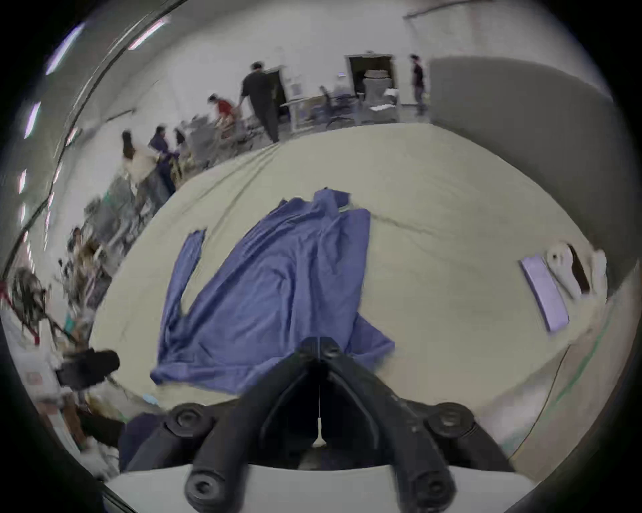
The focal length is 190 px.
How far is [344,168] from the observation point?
606 mm

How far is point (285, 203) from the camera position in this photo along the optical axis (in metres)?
0.530

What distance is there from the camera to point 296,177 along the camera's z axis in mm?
645

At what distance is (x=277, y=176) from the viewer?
0.694 meters

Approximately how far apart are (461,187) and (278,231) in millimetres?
503

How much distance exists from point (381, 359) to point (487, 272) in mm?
240

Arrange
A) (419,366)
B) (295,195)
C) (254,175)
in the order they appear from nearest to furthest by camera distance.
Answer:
1. (419,366)
2. (295,195)
3. (254,175)

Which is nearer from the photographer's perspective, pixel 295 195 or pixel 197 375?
pixel 197 375

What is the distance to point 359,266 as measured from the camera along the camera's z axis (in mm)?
329

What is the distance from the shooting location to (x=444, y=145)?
626 millimetres

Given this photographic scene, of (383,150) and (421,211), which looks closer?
(421,211)

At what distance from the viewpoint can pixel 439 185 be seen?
0.432 meters

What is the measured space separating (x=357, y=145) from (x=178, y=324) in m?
0.928

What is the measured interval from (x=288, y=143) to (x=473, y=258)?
119.7cm

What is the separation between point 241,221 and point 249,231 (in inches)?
3.77

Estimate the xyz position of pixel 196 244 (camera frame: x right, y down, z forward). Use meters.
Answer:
(-0.401, -0.041, 0.525)

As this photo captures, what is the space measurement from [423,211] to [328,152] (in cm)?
56.6

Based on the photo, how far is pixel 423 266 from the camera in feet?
0.968

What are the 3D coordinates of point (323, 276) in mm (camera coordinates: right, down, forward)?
(5, 34, 331)

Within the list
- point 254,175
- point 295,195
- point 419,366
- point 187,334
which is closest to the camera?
point 419,366

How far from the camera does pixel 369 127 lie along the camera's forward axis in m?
1.018

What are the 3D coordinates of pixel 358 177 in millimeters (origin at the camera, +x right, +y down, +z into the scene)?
(113, -242, 539)

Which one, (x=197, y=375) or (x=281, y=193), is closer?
(x=197, y=375)
